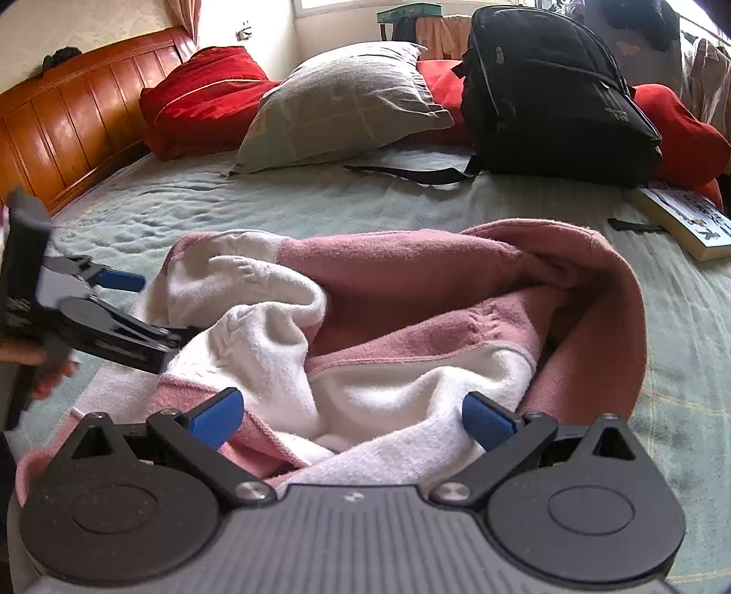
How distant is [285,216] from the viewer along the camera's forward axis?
1.518 feet

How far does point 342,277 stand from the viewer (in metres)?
0.245

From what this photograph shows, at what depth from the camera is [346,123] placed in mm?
559

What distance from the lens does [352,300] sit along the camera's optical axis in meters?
0.249

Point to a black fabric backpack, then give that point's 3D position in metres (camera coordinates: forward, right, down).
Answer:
(553, 91), at (0.356, 0.292, -0.325)

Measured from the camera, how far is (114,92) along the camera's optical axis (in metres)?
0.877

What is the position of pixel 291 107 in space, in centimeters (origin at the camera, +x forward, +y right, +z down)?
(59.8, -12.8, -42.1)

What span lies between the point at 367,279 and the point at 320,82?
0.588 m

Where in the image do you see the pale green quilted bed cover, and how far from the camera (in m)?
(457, 201), 0.441 m

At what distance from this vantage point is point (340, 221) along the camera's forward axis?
42.8 centimetres

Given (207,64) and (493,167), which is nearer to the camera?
(493,167)

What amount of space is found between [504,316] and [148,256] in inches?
18.74

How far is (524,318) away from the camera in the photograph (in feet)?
0.582

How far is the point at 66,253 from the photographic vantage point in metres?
0.513

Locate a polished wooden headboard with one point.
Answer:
(68, 137)

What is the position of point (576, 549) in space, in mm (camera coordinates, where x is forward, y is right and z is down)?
(36, 36, 39)

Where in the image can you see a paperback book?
(685, 219)

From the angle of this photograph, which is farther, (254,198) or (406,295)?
(254,198)

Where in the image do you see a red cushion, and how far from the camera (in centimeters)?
(201, 96), 83.8 centimeters

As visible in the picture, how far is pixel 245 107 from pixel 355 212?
597mm

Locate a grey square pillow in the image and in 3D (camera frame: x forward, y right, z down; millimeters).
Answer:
(342,105), at (556, -21, -392)

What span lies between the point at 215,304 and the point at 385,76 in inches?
23.25

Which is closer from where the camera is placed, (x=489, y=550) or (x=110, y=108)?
(x=489, y=550)
